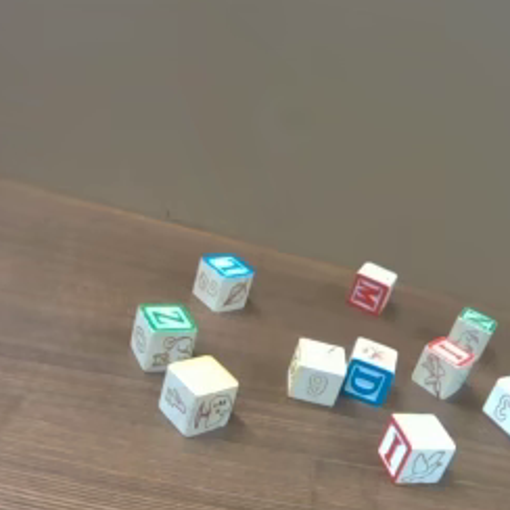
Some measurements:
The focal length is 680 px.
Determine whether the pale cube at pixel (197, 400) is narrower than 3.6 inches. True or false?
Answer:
true
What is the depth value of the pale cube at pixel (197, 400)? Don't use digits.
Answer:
fourteen inches
